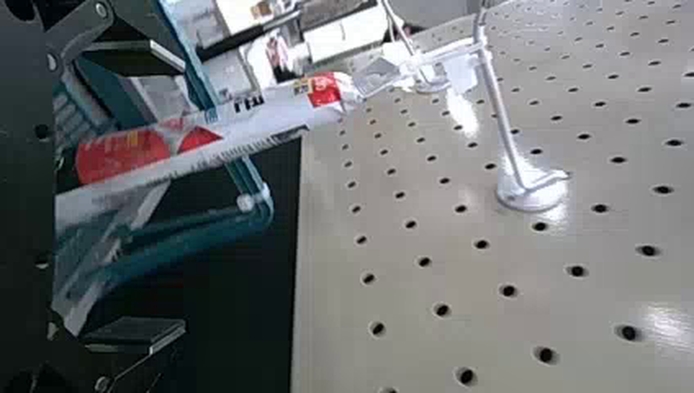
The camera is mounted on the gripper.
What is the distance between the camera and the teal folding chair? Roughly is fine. Depth: 23 centimeters.
